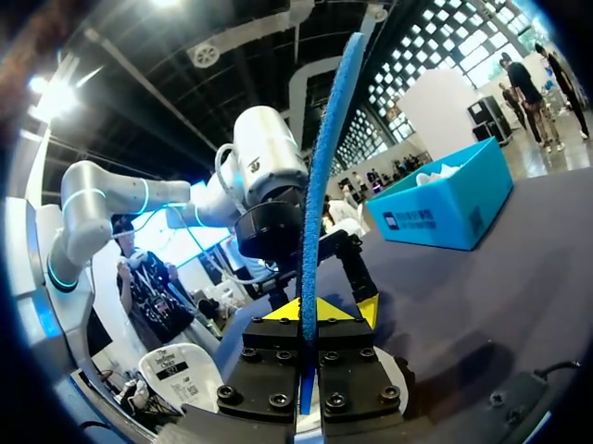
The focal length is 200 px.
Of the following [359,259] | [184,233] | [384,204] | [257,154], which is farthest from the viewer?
[184,233]

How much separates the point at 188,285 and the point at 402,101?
779.5cm

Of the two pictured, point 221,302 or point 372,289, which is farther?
point 221,302

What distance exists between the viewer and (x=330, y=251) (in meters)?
0.209

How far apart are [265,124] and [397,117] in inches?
289.15

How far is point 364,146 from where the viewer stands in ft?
24.055

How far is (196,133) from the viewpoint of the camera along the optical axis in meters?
4.615

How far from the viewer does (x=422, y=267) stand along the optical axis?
1.097 ft

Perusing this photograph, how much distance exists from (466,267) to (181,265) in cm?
195.0

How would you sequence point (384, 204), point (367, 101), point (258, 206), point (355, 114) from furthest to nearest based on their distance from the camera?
point (355, 114)
point (367, 101)
point (384, 204)
point (258, 206)

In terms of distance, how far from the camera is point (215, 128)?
4.876m

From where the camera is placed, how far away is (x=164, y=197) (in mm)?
459

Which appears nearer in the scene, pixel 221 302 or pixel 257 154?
pixel 257 154

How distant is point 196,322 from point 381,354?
4.911ft

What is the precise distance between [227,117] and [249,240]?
20.092ft

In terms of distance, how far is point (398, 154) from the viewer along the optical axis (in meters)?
6.346

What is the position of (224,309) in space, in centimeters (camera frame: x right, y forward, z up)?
(-174.9, 349.9, -169.3)

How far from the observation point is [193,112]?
3887 millimetres

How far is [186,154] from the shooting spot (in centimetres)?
463.7

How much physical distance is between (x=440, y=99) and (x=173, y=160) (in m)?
7.921

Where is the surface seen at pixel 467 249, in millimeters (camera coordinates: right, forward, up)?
(290, 271, -40)

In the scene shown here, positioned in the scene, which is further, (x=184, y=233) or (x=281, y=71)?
(x=281, y=71)

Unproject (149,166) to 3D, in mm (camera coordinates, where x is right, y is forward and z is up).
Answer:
(-4748, 4126, 1826)
